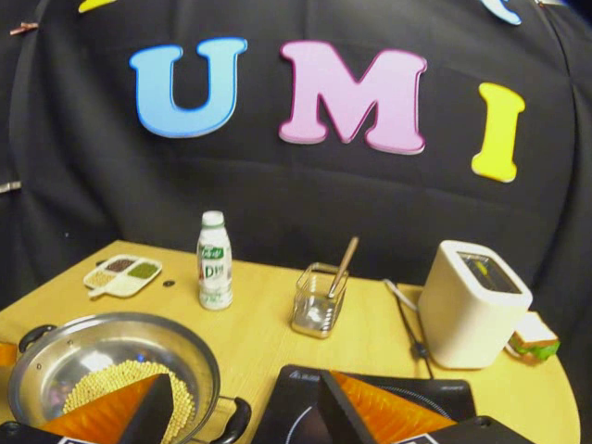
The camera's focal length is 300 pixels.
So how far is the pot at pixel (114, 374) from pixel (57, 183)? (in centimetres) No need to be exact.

74

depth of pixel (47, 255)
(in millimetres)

735

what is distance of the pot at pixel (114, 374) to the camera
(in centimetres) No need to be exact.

29

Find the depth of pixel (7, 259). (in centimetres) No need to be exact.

66

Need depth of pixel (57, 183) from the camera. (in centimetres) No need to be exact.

70

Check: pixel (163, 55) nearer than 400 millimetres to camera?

no

